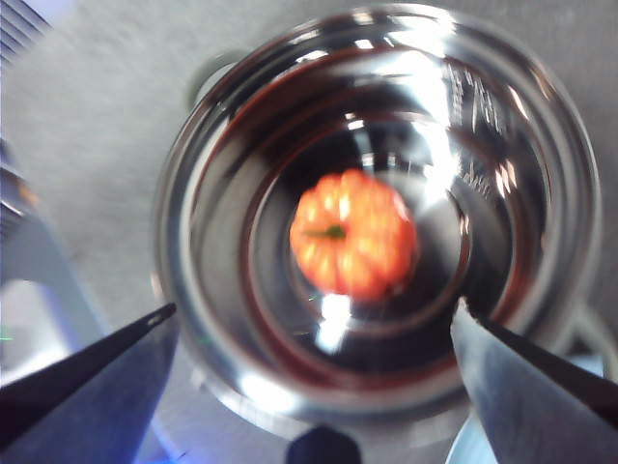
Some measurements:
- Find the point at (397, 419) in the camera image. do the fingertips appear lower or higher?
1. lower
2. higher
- 2
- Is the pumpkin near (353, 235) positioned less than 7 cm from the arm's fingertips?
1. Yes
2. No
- 2
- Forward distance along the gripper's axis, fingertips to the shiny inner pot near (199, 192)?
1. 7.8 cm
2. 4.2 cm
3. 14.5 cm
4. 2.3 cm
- 3
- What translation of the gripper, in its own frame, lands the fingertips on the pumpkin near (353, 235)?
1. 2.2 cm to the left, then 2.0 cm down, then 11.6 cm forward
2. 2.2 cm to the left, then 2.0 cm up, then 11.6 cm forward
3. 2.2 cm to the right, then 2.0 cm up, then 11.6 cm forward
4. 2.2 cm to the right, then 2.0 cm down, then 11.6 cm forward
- 4
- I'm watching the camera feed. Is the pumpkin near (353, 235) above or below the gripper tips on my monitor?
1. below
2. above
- 2
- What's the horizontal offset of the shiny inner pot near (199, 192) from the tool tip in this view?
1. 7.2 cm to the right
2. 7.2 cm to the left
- 2
